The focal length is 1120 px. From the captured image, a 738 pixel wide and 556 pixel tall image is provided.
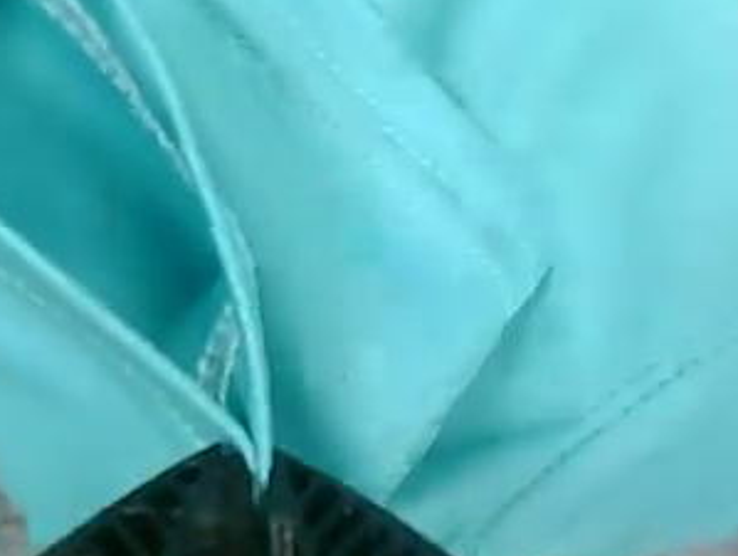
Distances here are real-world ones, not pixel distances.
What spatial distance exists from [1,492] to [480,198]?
9.5 centimetres

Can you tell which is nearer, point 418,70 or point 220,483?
point 220,483

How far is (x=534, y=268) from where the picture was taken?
157 millimetres

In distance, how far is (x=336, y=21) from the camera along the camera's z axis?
15.1 cm

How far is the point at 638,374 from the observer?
161 millimetres

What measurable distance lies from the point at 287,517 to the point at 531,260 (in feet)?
0.186

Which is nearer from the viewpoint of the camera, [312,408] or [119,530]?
[119,530]

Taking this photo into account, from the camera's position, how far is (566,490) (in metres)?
0.160

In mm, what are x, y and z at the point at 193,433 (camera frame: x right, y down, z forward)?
(-23, 20, 144)

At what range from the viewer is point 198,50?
14.6 cm

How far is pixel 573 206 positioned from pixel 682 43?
0.089ft

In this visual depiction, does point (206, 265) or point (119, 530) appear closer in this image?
point (119, 530)

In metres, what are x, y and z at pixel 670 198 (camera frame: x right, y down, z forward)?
(0.043, -0.011, 0.163)

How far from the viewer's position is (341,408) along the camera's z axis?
150 millimetres

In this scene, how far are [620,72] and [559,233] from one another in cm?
2.4

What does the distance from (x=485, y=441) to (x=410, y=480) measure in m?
0.012

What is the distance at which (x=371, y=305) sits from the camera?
0.493 feet

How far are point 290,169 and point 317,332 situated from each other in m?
0.022

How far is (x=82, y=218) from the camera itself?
150 millimetres

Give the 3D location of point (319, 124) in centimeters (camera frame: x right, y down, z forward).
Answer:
(-0.7, -2.0, 15.0)

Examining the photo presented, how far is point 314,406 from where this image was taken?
0.150m
